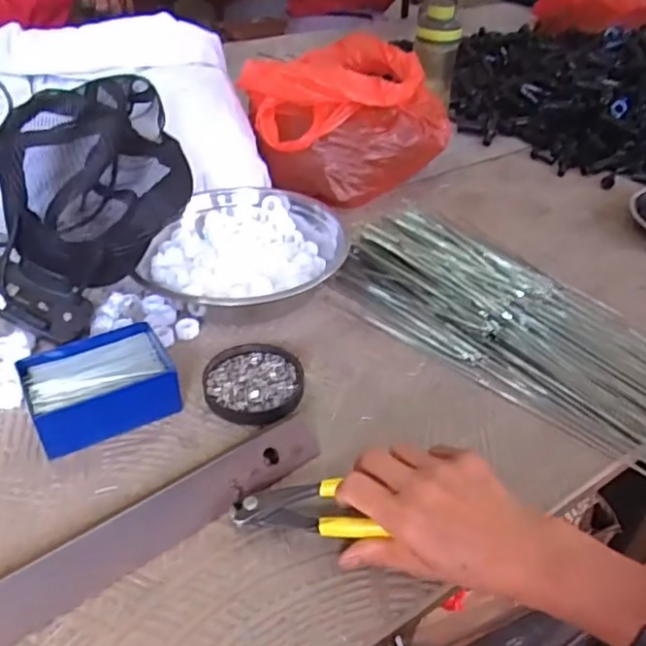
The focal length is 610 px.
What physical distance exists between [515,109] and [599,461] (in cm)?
76.2

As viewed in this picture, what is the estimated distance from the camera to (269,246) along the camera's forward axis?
2.203 ft

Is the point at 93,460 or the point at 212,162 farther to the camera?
the point at 212,162

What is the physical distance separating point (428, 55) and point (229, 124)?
1.448 feet

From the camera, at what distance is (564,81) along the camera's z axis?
1048 mm

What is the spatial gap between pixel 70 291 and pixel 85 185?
0.103 meters

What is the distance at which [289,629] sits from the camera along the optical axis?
370mm

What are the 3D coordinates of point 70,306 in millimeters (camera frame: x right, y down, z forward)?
(-229, -15, 557)

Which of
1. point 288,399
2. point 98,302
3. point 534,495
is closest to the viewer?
point 534,495

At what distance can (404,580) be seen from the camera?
396 millimetres

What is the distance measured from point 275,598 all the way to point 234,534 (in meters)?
0.054

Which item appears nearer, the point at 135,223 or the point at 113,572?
the point at 113,572

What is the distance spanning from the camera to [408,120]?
0.804 meters

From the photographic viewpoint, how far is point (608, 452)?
0.485 metres

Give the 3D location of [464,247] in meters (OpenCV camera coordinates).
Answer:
(0.152, -0.081, 0.662)

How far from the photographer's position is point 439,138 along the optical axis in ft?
2.777

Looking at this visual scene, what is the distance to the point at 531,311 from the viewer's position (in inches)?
23.06

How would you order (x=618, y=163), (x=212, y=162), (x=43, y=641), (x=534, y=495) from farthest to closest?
(x=618, y=163), (x=212, y=162), (x=534, y=495), (x=43, y=641)

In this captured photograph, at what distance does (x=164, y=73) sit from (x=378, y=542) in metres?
0.594

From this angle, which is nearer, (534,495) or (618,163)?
(534,495)

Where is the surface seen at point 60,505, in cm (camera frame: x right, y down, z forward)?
(-18.7, 13.0, 43.7)

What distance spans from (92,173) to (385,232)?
314 millimetres

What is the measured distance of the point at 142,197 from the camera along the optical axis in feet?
1.760
